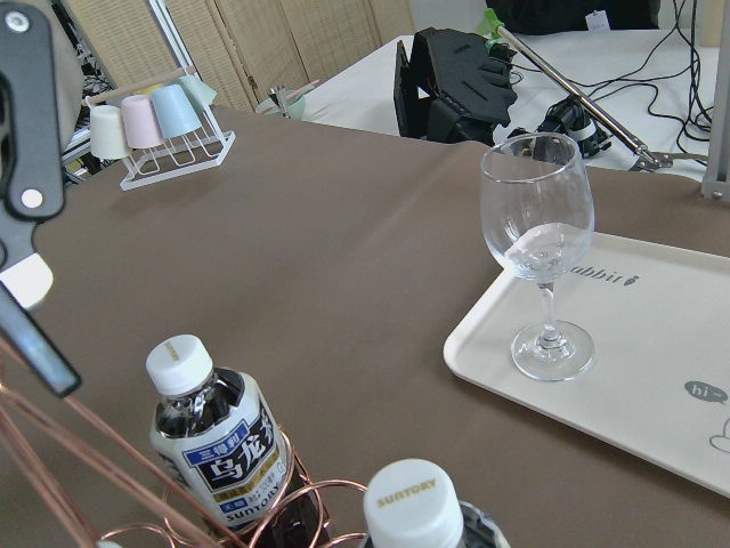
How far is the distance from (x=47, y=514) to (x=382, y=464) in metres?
0.330

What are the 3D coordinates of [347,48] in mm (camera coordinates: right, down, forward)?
(-84, -992, 2338)

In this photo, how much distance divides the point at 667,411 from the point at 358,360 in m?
0.271

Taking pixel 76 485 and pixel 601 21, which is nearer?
pixel 76 485

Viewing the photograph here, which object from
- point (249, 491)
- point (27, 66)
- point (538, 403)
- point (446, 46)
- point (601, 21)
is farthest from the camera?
point (601, 21)

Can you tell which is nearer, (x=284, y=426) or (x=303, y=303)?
(x=284, y=426)

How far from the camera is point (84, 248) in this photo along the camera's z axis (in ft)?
3.050

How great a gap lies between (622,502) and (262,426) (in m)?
0.250

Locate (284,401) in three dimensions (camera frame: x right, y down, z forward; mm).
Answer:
(-80, 127, 519)

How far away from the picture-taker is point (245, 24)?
6.156 feet

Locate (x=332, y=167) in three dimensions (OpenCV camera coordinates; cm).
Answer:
(-5.7, -17.6, 88.5)

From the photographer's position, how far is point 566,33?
133.8 centimetres

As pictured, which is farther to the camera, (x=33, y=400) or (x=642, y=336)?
(x=33, y=400)

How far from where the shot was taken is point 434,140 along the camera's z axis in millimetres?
905

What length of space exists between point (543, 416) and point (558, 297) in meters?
0.136

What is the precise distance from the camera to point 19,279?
221 millimetres

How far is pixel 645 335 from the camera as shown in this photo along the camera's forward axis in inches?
17.85

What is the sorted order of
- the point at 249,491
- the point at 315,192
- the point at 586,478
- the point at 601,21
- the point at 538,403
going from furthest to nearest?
the point at 601,21 > the point at 315,192 > the point at 538,403 > the point at 586,478 > the point at 249,491

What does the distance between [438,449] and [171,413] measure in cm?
23.3

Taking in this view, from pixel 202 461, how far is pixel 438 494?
15.5 centimetres

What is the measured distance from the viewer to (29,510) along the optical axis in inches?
19.93

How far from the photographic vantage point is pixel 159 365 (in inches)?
10.68

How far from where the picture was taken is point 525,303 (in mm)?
522
